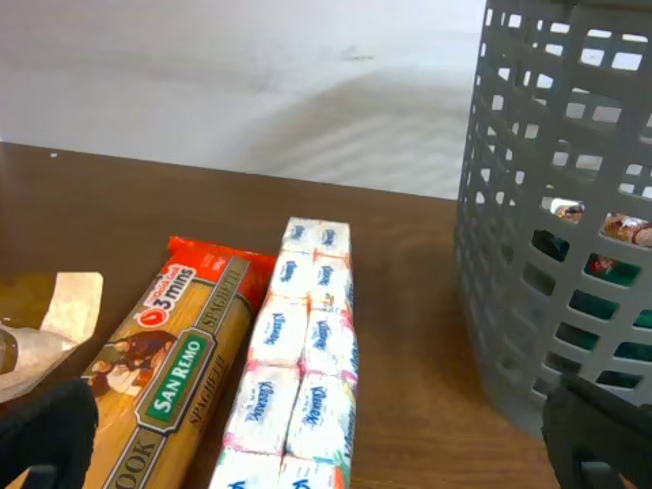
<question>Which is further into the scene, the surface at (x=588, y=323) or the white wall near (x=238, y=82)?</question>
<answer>white wall near (x=238, y=82)</answer>
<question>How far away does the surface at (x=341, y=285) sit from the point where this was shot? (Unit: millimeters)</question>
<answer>292</answer>
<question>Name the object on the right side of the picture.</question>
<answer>a grey plastic basket with holes</answer>
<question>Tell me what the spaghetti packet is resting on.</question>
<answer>a brown wooden surface</answer>
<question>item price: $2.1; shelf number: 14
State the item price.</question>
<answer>$2.1</answer>
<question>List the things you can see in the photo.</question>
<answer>A pack of San Remo spaghetti, a pack of Kleenex tissues, a grey plastic basket with items inside, a partly visible clear and pale package, a brown table, a white wall and black gripper fingers.</answer>
